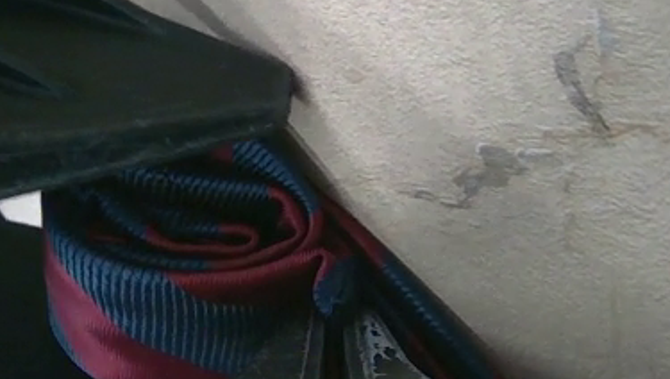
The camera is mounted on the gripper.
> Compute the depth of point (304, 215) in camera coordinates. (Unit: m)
The camera is 0.144 metres from point (304, 215).
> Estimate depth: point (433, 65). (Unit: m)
Its depth is about 0.111 metres.
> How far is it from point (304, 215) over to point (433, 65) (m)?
I get 0.045 metres.
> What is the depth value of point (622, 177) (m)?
It's 0.096 metres away.
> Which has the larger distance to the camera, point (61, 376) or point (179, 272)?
That's point (61, 376).
